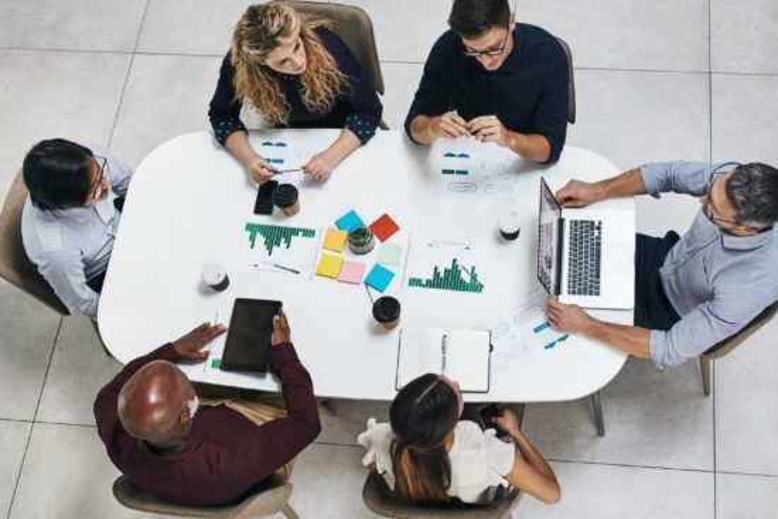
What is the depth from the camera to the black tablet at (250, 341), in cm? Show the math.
Opposite edges: (258, 299), (243, 373)
Physical size across the line of sight ≈ 21.8 cm
Apparent size = √((258 - 243)² + (373 - 299)²) = 76 px
Focal length ≈ 720 px
Distance = focal length × physical size / apparent size = 720 × 21.8 / 76 = 206.5 cm
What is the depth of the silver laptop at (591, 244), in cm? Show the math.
Opposite edges: (541, 178), (630, 309)
Physical size across the line of sight ≈ 45.1 cm
Apparent size = √((630 - 541)² + (309 - 178)²) = 158 px
Distance = focal length × physical size / apparent size = 720 × 45.1 / 158 = 205.5 cm
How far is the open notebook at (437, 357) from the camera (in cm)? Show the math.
Opposite edges: (396, 361), (490, 361)
Physical size across the line of sight ≈ 25.8 cm
Apparent size = 490 - 396 = 94 px
Distance = focal length × physical size / apparent size = 720 × 25.8 / 94 = 197.6 cm
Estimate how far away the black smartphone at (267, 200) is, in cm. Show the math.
Opposite edges: (269, 180), (263, 215)
Physical size across the line of sight ≈ 11.4 cm
Apparent size = √((269 - 263)² + (215 - 180)²) = 36 px
Distance = focal length × physical size / apparent size = 720 × 11.4 / 36 = 228.0 cm
